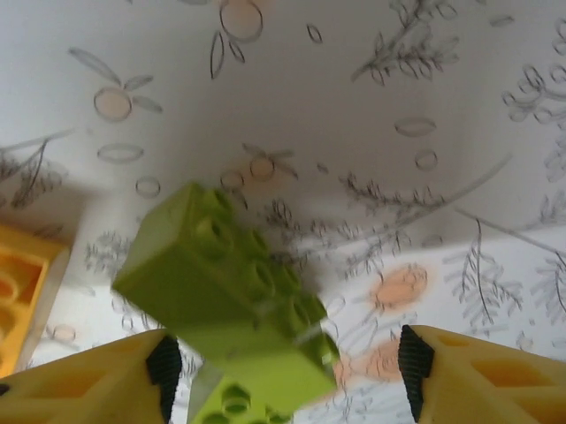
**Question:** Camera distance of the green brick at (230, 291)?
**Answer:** ~7.4 centimetres

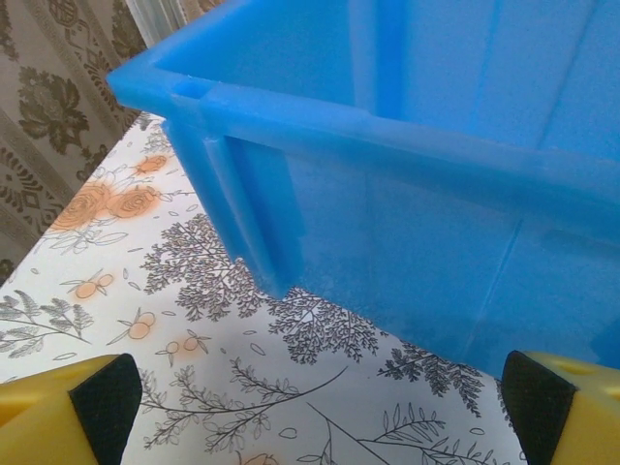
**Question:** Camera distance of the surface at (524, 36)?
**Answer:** ~17.5 centimetres

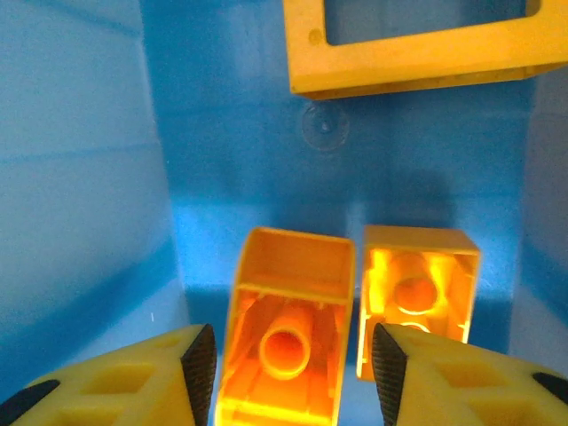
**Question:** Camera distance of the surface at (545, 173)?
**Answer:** ~10.5 centimetres

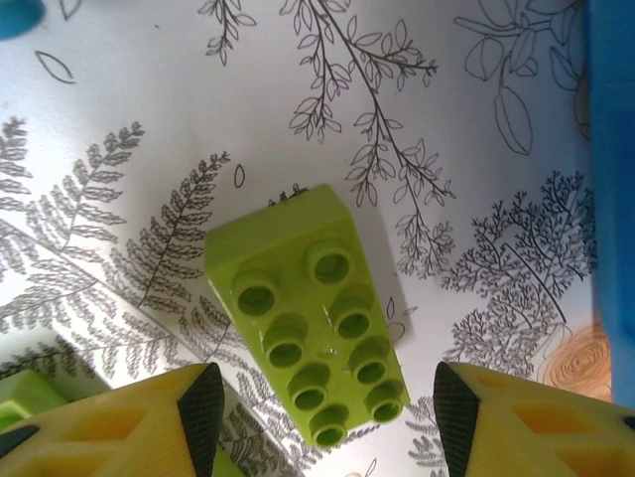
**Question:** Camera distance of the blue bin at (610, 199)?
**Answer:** ~8.2 centimetres

